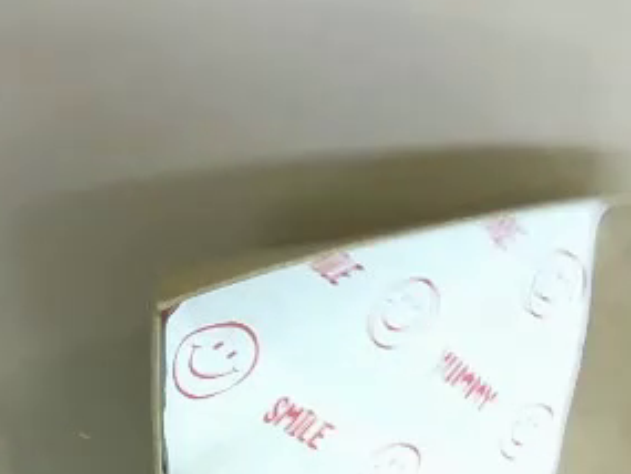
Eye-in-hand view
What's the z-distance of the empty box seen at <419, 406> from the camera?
0.190 m
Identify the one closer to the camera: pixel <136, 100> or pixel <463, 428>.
pixel <136, 100>
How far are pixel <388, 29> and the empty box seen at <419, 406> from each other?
0.088 m
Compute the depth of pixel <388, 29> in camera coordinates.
0.172 m
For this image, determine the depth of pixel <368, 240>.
0.165 m
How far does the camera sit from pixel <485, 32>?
0.180 m
